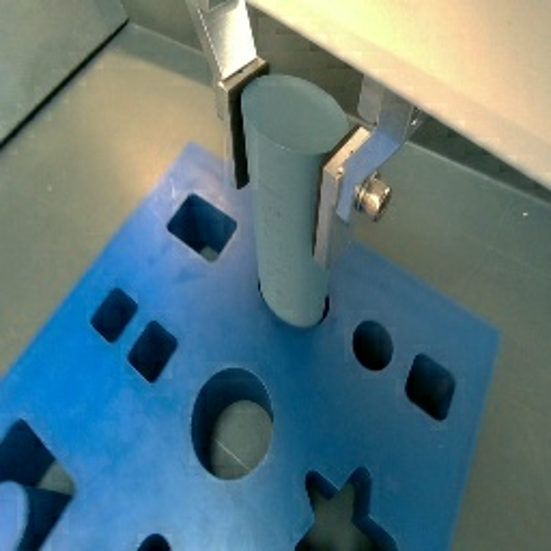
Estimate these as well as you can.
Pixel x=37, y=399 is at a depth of 18.7 centimeters.
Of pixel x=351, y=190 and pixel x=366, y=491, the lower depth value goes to pixel x=351, y=190.
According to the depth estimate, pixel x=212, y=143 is 33.6 centimeters from the camera.
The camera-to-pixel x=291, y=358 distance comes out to 18.9 centimeters.
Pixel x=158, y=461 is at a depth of 17.1 centimeters.
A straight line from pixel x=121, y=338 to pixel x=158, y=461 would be 6.0 centimeters long.
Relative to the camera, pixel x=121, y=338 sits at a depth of 19.8 centimeters.
